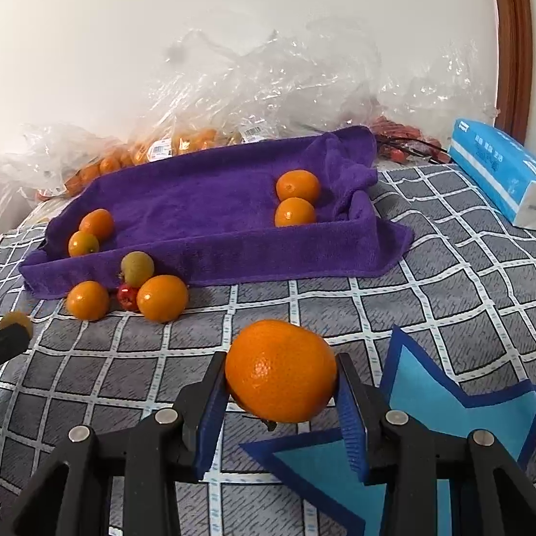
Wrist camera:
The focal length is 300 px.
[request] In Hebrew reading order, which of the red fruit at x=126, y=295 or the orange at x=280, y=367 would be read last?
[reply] The red fruit
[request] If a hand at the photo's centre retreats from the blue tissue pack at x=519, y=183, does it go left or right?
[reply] Left
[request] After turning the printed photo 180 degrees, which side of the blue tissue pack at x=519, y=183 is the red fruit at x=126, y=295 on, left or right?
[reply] Right
